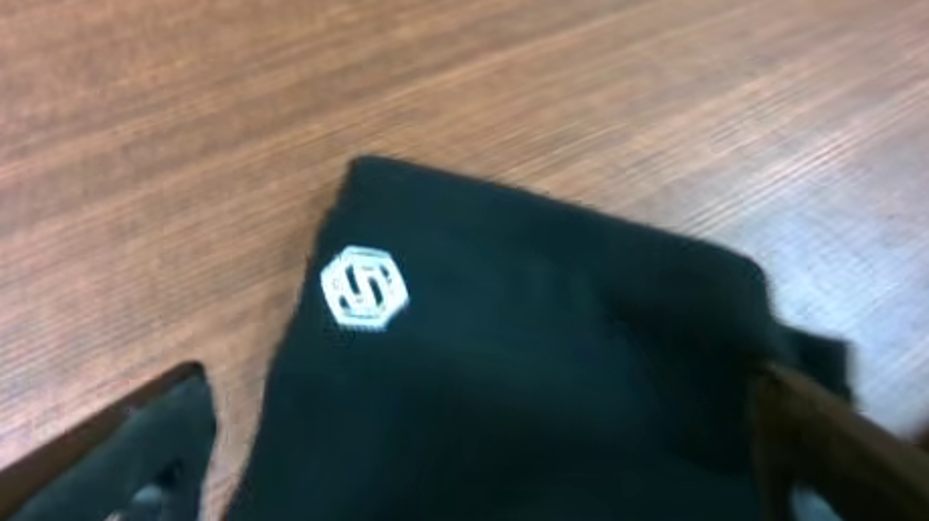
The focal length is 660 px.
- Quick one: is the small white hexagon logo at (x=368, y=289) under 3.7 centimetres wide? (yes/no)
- yes
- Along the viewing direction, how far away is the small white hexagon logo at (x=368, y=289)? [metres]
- around 0.156 metres
